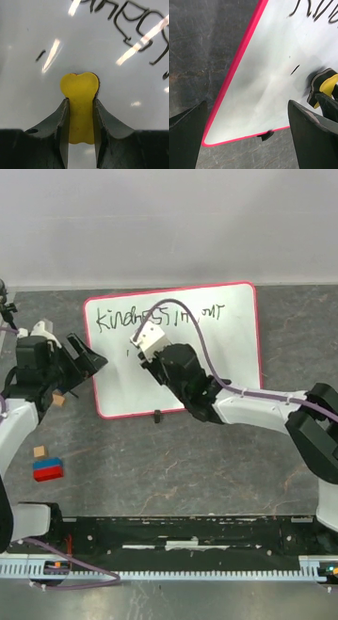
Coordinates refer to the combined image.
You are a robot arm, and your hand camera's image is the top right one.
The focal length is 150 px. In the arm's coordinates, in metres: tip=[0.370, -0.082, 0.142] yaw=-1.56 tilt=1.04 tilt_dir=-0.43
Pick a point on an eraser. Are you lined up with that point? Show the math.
Eraser: at (328, 86)
Going straight down, the gripper lands at: (228, 101)
Gap right in the image: about 0.132 m
Gap up in the image: about 0.016 m
Image right, in the arm's axes = (cos(yaw), sin(yaw)) = (cos(-1.56), sin(-1.56)) = (0.011, -1.000)
Image up, in the arm's axes = (-sin(yaw), cos(yaw)) = (1.000, 0.011)
Move = gap right * image right + gap up * image up = 0.132 * (0.011, -1.000) + 0.016 * (1.000, 0.011) = (0.017, -0.132) m
Target = tip + move = (0.370, -0.082) + (0.017, -0.132) = (0.387, -0.214) m
Length of the move = sqrt(0.017^2 + (-0.132)^2) = 0.133 m
Lined up (within 0.02 m)? 0.133 >= 0.02, so no
